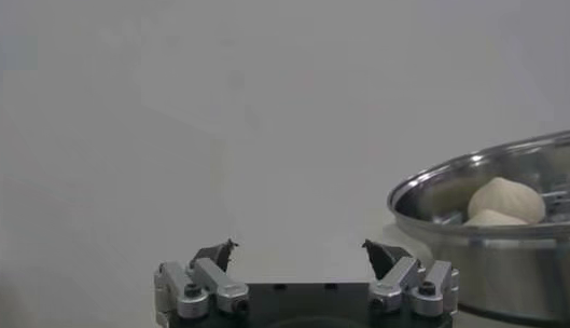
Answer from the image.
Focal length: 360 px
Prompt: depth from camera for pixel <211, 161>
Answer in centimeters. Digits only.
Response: 62.9

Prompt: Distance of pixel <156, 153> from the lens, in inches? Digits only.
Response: 24.2

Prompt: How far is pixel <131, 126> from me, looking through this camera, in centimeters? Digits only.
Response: 60.5

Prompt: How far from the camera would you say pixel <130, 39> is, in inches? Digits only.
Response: 23.3

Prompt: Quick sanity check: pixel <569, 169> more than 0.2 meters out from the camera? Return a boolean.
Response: True

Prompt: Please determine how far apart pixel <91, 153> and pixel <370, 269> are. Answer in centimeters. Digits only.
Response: 55.3

